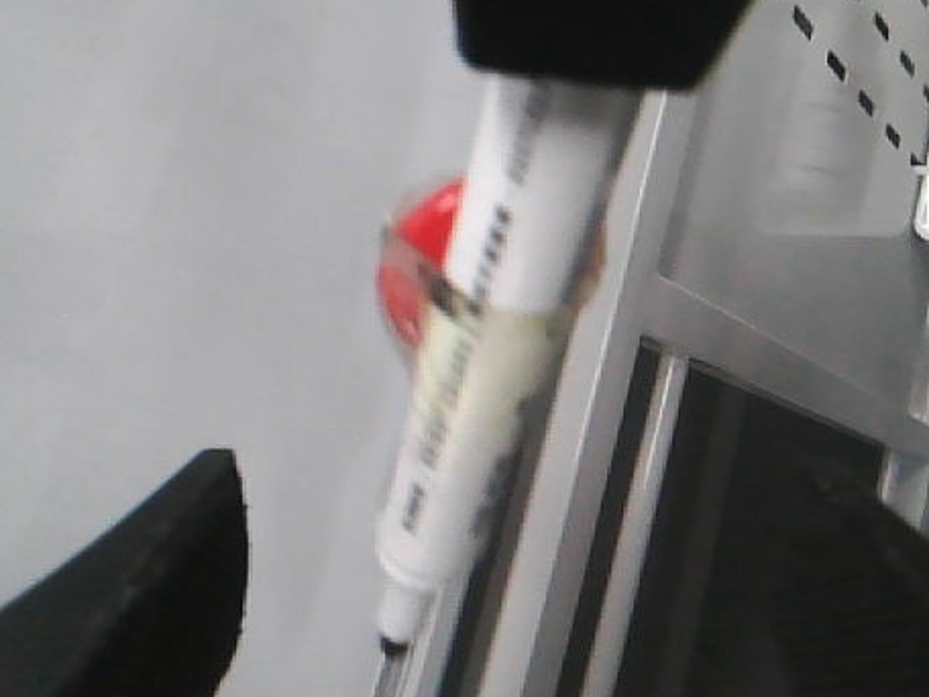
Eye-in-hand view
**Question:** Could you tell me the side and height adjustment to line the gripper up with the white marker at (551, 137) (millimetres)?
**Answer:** Right: 4 mm, up: 49 mm

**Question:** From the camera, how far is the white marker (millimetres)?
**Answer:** Approximately 91 mm

